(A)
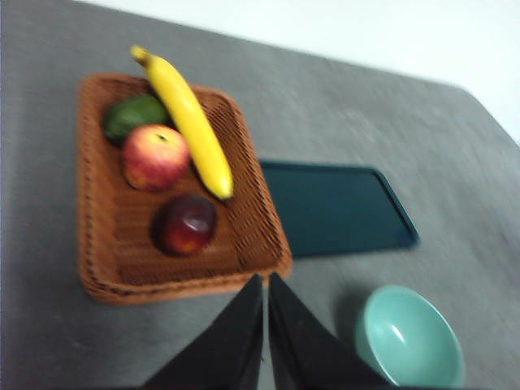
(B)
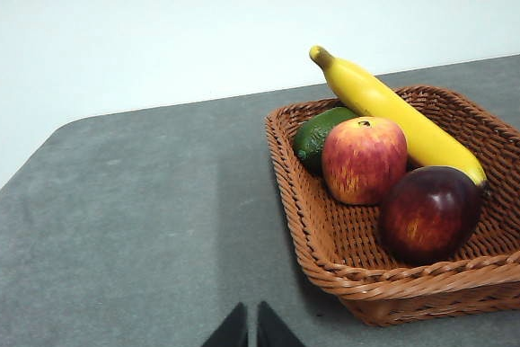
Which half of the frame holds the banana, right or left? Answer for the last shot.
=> right
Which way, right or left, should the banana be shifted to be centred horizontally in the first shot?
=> right
